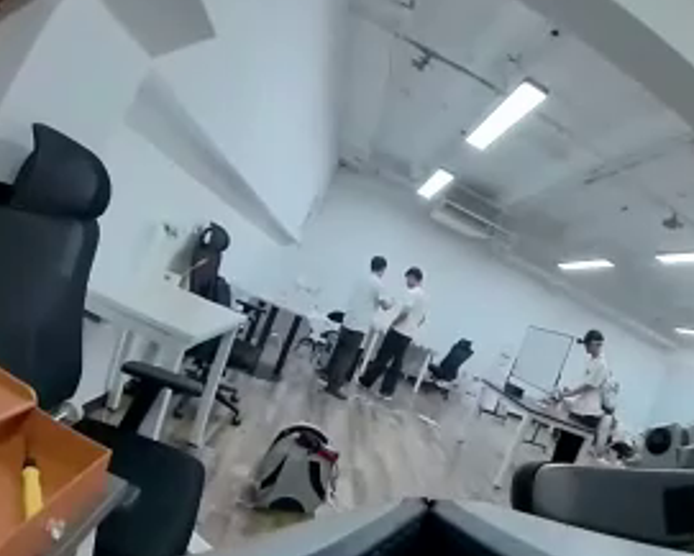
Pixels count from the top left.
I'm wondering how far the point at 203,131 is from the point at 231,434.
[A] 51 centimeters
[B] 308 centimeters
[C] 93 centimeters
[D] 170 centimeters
D

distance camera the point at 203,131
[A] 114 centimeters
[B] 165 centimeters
B

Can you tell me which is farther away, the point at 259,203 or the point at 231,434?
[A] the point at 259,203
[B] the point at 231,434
A

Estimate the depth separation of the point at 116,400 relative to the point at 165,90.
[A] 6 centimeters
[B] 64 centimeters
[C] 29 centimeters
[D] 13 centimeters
B

